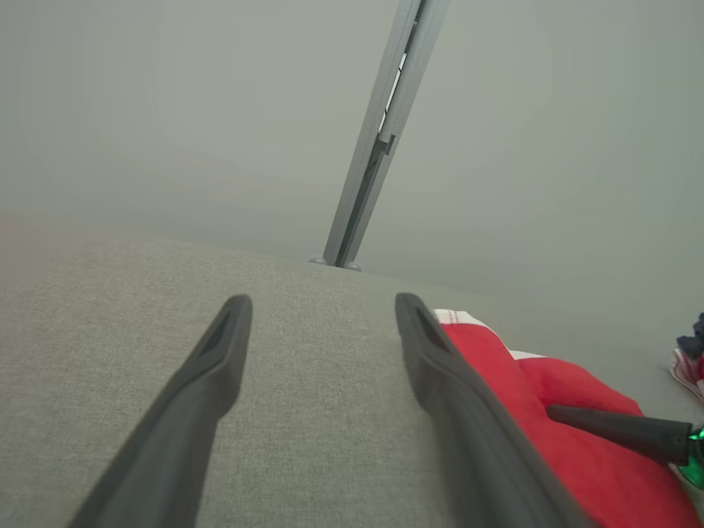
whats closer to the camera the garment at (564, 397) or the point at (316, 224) The garment at (564, 397) is in front.
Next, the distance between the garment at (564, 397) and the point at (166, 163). The distance is about 64.4 cm.
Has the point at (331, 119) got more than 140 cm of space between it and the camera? no
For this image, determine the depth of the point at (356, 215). Somewhere near 72.9 cm.
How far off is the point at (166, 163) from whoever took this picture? About 60.5 cm.
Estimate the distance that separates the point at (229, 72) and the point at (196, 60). Approximately 5.1 cm.
